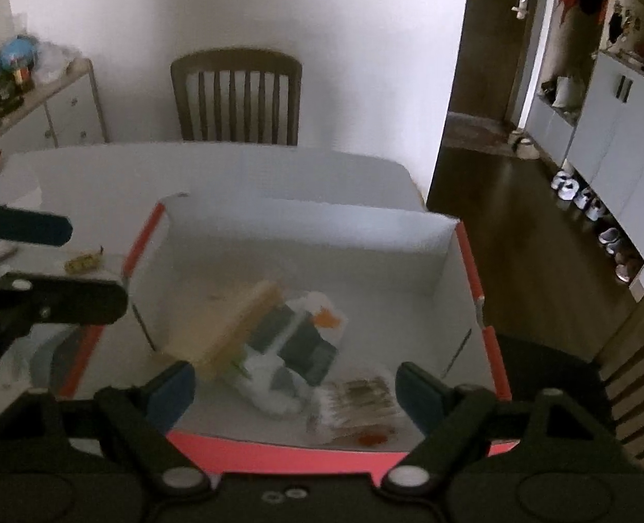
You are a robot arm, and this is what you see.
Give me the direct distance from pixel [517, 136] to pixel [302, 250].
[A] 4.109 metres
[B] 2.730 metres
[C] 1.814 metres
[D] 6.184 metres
B
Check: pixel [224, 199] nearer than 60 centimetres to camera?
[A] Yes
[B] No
A
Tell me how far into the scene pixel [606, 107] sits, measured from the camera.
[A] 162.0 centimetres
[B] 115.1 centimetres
A
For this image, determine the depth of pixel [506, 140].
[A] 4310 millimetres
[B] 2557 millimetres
B
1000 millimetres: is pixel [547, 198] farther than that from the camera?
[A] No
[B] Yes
B
